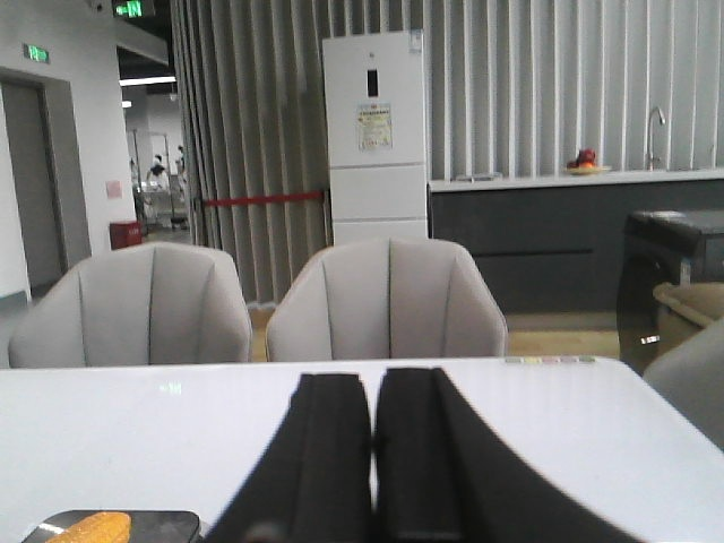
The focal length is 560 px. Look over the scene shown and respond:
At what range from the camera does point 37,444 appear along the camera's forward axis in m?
0.695

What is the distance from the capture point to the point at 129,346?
4.154ft

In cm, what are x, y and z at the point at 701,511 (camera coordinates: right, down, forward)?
(31.1, 23.0, 50.8)

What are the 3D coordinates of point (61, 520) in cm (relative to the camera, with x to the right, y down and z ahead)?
(-25.1, 22.2, 47.4)

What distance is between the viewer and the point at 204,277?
1.248 meters

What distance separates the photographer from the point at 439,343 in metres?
1.185

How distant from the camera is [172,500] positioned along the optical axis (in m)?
0.564

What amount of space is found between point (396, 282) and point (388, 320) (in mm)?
88

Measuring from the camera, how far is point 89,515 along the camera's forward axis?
1.570ft

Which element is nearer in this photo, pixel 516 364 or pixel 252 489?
pixel 252 489

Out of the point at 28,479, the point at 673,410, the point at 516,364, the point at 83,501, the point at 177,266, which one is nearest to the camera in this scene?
the point at 83,501

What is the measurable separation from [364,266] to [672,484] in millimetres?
790

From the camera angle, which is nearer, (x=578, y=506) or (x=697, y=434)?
(x=578, y=506)

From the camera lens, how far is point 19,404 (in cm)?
81.6

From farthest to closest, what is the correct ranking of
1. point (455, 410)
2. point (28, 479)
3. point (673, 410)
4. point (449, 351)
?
1. point (449, 351)
2. point (673, 410)
3. point (28, 479)
4. point (455, 410)

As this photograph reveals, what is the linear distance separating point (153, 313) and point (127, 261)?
0.134 meters

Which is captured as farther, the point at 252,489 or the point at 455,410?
the point at 455,410

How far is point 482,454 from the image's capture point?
86 millimetres

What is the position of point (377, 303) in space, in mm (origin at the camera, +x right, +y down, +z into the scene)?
(41, 102, 1244)

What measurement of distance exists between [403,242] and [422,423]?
1187 mm

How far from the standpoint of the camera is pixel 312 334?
119.8 cm

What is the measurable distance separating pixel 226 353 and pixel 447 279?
490mm

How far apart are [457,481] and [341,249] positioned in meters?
1.197
